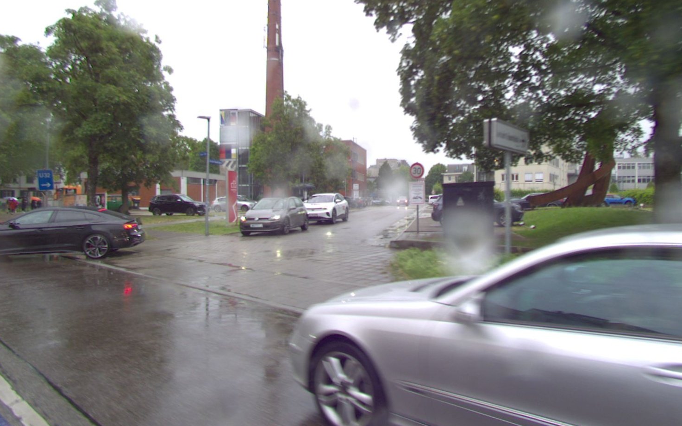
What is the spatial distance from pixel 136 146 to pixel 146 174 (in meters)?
19.0

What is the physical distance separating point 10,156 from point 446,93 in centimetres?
4269

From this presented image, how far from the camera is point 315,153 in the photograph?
35.6 meters

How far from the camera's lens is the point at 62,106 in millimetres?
16039

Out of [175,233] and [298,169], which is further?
[298,169]

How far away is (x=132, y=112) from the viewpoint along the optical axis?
16.6 m

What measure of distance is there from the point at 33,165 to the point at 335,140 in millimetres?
26441

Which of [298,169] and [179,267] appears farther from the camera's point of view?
[298,169]

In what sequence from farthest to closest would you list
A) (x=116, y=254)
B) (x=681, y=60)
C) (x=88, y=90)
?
1. (x=88, y=90)
2. (x=116, y=254)
3. (x=681, y=60)

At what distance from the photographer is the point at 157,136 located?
56.2 ft

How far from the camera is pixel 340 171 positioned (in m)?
42.6

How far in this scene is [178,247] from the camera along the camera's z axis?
15.3 meters

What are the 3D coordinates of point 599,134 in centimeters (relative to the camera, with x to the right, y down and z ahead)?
(693, -204, 1199)

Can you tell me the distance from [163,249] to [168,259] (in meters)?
2.39

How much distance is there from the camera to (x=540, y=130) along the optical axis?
12499 millimetres

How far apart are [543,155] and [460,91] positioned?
6366 mm

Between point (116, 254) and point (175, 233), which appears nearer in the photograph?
point (116, 254)

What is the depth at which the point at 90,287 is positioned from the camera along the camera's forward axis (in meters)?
12.7

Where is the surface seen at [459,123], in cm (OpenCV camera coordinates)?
(248, -182, 946)

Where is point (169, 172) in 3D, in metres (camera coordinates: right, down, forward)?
(-12.50, -2.89, 34.20)

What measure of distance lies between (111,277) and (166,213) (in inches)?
920

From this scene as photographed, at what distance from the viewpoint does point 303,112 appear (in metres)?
33.8

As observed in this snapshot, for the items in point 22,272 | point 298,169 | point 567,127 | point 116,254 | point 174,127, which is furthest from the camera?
point 298,169
